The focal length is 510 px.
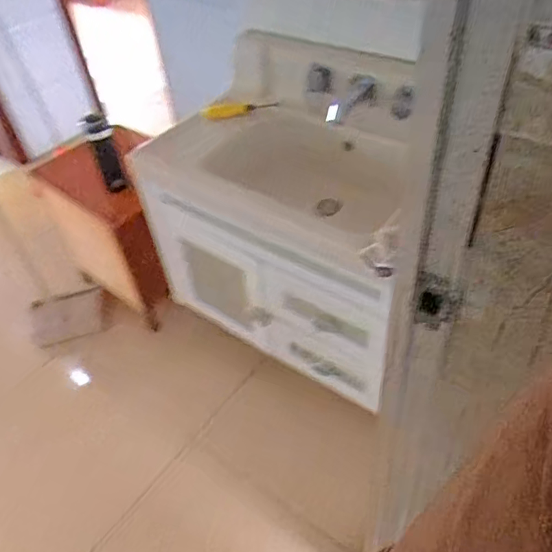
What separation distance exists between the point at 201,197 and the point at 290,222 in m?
0.211

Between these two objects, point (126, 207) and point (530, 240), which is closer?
point (530, 240)

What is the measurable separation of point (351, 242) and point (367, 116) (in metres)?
0.304

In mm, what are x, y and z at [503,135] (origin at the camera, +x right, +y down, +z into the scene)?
(155, -96, 351)

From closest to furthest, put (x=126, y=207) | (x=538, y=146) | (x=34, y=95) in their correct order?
(x=538, y=146)
(x=126, y=207)
(x=34, y=95)

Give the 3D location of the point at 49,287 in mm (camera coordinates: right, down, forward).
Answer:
(-751, 40, 1699)

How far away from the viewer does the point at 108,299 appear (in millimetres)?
1683

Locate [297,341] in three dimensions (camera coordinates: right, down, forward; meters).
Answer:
(0.051, 0.158, 1.248)

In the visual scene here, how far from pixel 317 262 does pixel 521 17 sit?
681 mm

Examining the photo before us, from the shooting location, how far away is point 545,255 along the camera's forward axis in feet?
1.300

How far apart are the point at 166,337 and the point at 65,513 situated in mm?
566

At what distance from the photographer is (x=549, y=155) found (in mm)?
337

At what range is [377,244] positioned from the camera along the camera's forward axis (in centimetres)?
90.5

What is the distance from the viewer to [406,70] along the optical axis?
1182mm

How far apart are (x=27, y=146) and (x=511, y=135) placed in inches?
102.01

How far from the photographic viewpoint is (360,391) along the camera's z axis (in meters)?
1.246

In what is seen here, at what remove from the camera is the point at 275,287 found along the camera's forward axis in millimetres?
1162

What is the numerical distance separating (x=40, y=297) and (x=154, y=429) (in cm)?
62.2

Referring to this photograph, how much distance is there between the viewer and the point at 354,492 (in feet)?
4.119

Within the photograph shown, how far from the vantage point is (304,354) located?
1.266 meters

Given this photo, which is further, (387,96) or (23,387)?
(23,387)

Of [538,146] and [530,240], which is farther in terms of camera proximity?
[530,240]

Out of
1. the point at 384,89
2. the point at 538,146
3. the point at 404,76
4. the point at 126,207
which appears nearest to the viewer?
the point at 538,146
